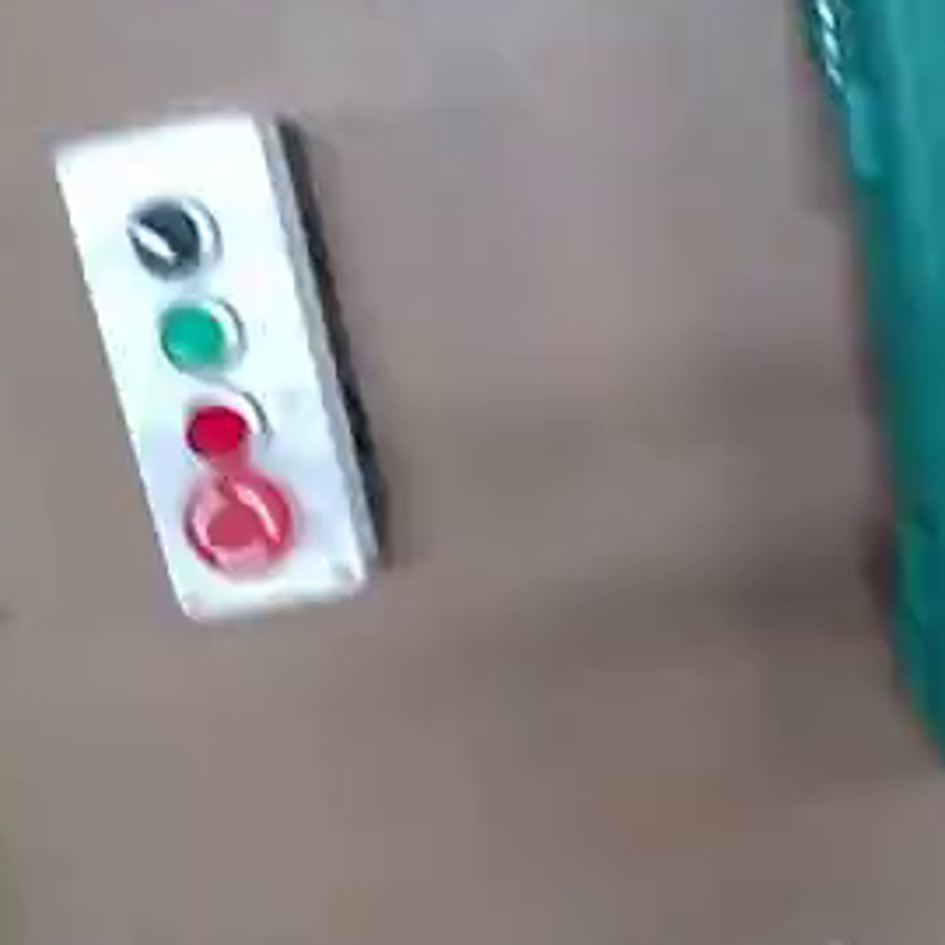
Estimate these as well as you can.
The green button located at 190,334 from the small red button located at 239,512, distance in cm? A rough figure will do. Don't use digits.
six centimetres
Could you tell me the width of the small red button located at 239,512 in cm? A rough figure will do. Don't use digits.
four centimetres
